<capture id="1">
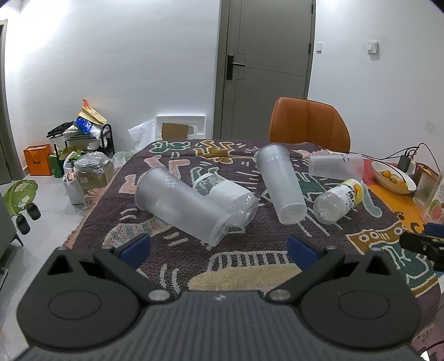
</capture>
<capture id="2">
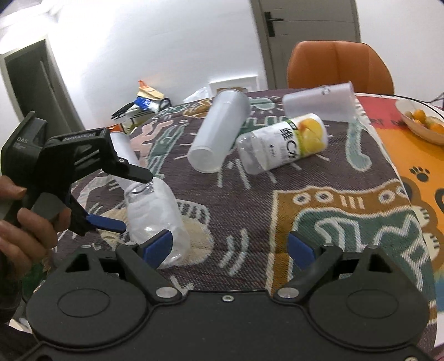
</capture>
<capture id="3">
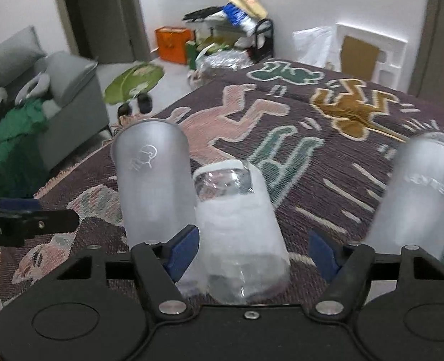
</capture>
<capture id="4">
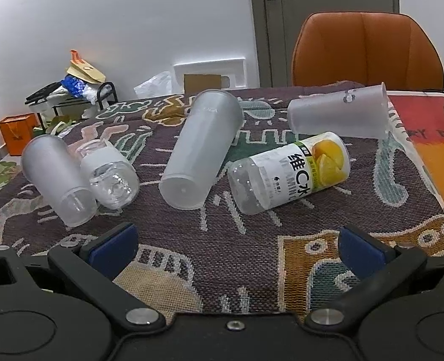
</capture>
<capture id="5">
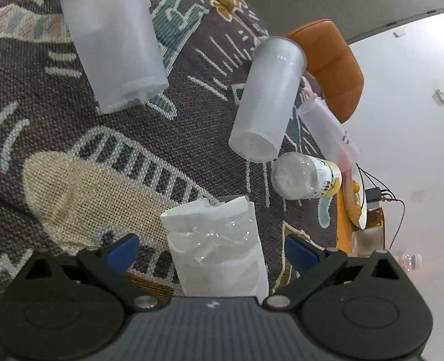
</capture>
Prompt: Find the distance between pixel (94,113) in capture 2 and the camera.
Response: approximately 7.5 feet

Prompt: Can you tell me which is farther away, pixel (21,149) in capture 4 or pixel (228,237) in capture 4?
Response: pixel (21,149) in capture 4

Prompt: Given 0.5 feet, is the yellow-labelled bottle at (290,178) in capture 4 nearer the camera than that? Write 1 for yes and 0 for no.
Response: 0

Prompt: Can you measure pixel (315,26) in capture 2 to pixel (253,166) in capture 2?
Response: approximately 5.6 feet

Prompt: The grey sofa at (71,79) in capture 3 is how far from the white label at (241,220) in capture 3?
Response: approximately 4.9 feet

